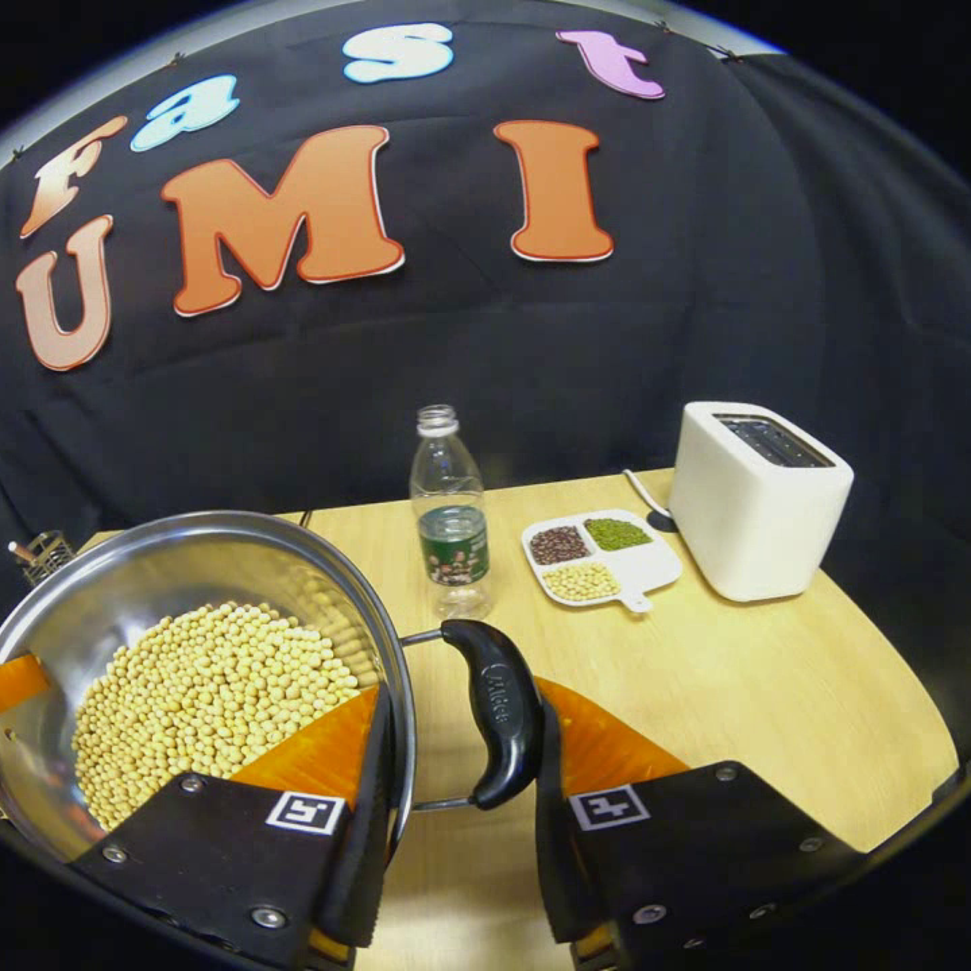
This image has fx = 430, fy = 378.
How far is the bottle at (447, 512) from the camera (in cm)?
34.5
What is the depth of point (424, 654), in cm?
36.0
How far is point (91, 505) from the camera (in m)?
0.64
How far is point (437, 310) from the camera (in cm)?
55.6
